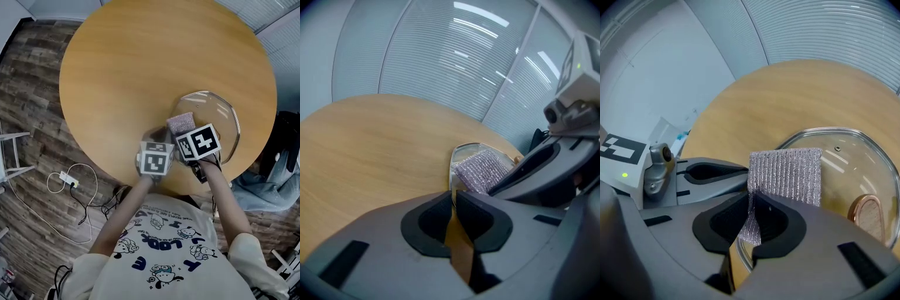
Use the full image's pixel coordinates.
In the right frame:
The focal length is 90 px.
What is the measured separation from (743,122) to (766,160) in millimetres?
156

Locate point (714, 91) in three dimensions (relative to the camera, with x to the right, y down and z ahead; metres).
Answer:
(-0.746, -1.236, 1.580)

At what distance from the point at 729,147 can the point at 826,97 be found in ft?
0.96

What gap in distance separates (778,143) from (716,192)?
0.14 metres

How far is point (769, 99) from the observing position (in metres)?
0.24

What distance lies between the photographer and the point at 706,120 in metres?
0.34

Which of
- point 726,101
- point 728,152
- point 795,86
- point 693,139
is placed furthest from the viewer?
point 726,101

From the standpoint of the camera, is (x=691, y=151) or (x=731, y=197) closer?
(x=731, y=197)

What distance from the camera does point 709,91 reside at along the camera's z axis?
5.094 feet

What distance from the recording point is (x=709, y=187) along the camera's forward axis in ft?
0.28

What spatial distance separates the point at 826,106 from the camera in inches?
6.28

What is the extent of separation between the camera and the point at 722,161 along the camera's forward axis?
142mm

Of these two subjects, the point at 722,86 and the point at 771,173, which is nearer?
the point at 771,173

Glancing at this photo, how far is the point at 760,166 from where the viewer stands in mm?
118

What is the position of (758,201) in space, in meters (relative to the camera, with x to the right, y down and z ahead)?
(0.009, 0.060, 0.094)

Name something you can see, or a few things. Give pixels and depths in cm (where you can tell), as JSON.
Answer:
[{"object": "cloth", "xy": [788, 173], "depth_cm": 10.4}, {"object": "lid", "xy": [853, 169]}]

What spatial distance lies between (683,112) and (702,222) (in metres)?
2.34

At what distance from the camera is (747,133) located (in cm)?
21.1
